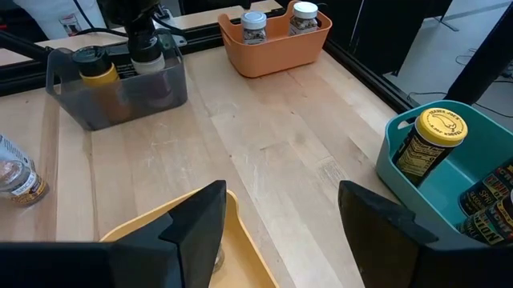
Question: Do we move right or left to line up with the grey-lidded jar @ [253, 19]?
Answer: It's left for the grey-lidded jar @ [253, 19].

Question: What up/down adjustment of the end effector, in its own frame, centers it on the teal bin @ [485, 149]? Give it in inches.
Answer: Go 2.7 inches down.

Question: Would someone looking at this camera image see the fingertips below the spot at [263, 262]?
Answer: No.

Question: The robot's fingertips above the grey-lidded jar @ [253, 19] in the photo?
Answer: No.

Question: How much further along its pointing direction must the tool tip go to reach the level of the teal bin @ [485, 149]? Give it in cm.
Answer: 22.3 centimeters.

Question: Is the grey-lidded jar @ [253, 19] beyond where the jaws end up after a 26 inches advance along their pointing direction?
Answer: No.

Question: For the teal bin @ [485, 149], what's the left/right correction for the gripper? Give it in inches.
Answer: From here, 11.4 inches right.

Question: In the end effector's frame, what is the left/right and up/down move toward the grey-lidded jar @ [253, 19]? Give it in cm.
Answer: Shift 2.0 centimeters left and 10.2 centimeters up.

